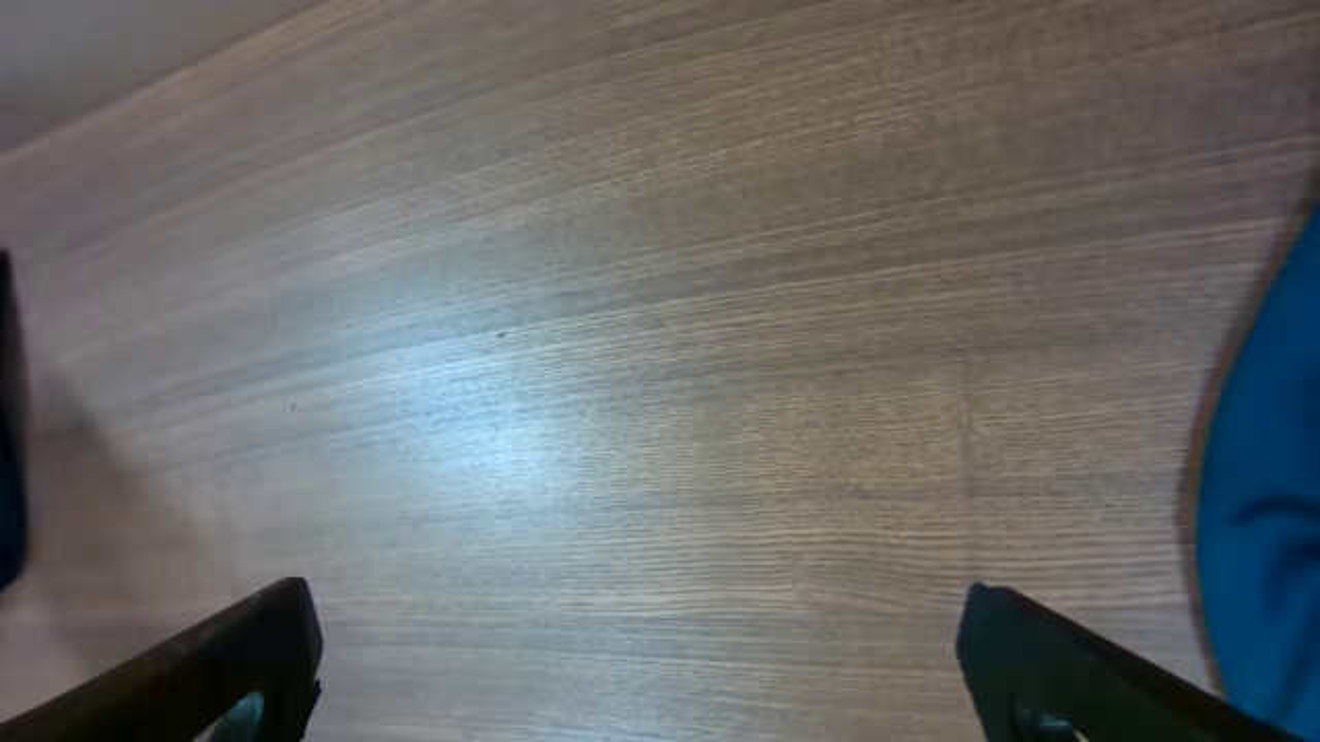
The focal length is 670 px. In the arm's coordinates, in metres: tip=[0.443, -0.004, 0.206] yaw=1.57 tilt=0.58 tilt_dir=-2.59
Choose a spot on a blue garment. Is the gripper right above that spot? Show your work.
Blue garment: at (1259, 508)
Going straight down, the gripper lands at: (814, 475)
Error right in the picture ≈ 0.155 m
Error up in the picture ≈ -0.004 m
Picture right, in the arm's axes = (cos(yaw), sin(yaw)) = (cos(1.57), sin(1.57)) = (0.001, 1.000)
Picture up, in the arm's axes = (-sin(yaw), cos(yaw)) = (-1.000, 0.001)
Move = error right × picture right + error up × picture up = 0.155 × (0.001, 1.000) + (-0.004) × (-1.000, 0.001) = (0.004, 0.155) m
Goal = tip + move = (0.443, -0.004) + (0.004, 0.155) = (0.447, 0.151) m
Distance to move = √(0.004² + 0.155²) = 0.155 m
Lined up (within 0.02 m)? 0.155 ≥ 0.02, so no
